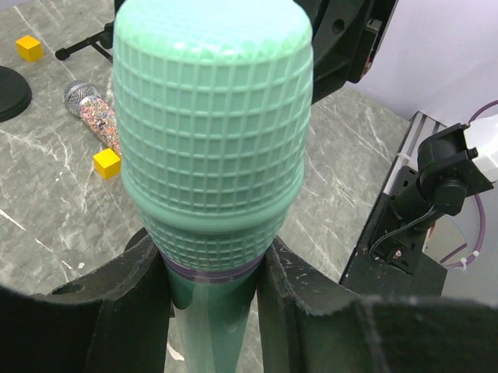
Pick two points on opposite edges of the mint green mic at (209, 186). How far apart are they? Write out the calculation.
Real size ≈ 4.0 cm
Opposite edges: (125, 186), (300, 186)
Size in pixels = 300 - 125 = 175 px
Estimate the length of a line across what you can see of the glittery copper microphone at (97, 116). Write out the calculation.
Real size ≈ 3.8 cm
Opposite edges: (89, 126), (108, 105)
Size in pixels = √((108 - 89)² + (126 - 105)²) = 28 px
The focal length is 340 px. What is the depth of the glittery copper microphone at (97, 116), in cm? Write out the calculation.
Distance = focal length · real size / size in pixels = 340 · 3.8 / 28 = 46.1 cm
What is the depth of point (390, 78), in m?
0.684
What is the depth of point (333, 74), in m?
0.260
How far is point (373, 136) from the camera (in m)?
0.616
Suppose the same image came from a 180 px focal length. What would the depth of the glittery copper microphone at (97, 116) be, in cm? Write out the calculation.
Distance = focal length · real size / size in pixels = 180 · 3.8 / 28 = 24.4 cm
